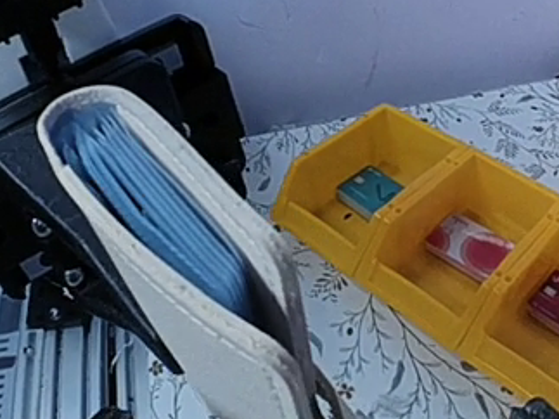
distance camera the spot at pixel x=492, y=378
47.8 centimeters.
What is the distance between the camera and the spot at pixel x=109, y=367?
52.7 centimeters.
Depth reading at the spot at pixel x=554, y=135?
69.5 centimeters.
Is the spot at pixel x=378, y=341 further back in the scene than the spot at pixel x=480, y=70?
No.
